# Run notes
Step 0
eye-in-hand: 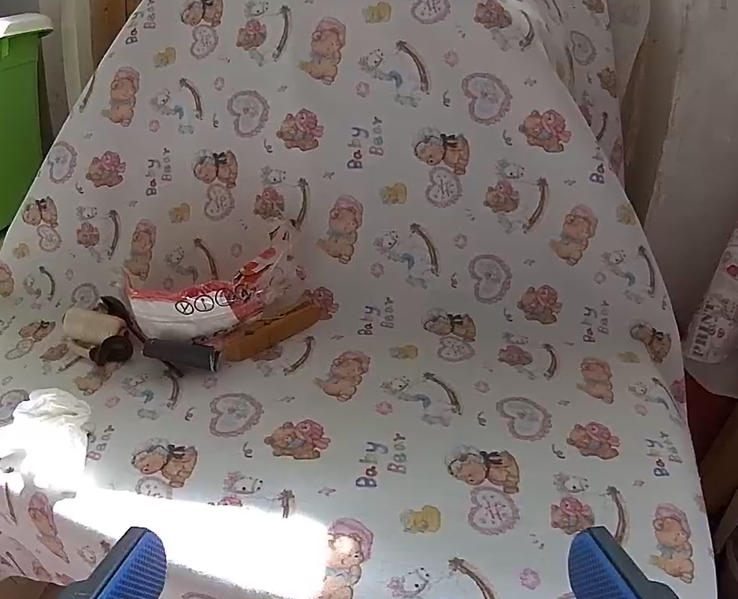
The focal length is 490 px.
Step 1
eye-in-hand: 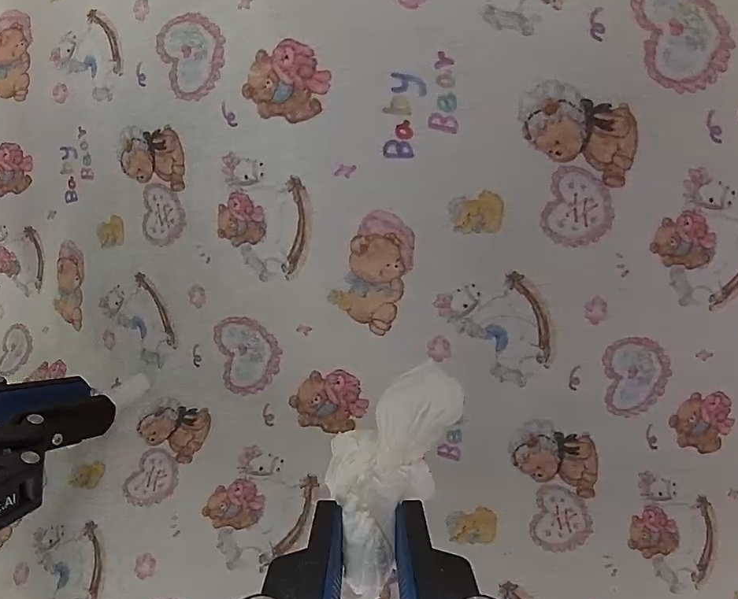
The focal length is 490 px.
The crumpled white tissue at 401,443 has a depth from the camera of 5.2 inches.
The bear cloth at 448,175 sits 6.3 inches from the camera.
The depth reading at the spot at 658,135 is 5.1 inches.
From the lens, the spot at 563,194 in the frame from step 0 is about 12.5 inches away.
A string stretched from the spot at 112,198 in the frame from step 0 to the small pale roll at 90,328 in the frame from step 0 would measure 4.8 inches.
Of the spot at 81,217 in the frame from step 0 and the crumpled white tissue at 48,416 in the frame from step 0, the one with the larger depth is the spot at 81,217 in the frame from step 0.
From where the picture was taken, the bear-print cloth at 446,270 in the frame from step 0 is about 13.9 inches away.
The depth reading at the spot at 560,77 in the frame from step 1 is 5.2 inches.
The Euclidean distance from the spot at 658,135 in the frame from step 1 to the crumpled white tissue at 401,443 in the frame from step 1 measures 5.0 inches.
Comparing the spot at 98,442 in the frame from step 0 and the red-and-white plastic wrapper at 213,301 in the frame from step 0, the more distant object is the red-and-white plastic wrapper at 213,301 in the frame from step 0.
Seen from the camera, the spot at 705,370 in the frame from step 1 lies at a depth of 6.5 inches.
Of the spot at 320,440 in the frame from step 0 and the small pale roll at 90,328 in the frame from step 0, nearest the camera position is the spot at 320,440 in the frame from step 0.
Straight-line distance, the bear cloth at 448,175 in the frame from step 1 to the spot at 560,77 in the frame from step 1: 2.0 inches.
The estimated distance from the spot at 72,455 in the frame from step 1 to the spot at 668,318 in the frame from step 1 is 10.5 inches.
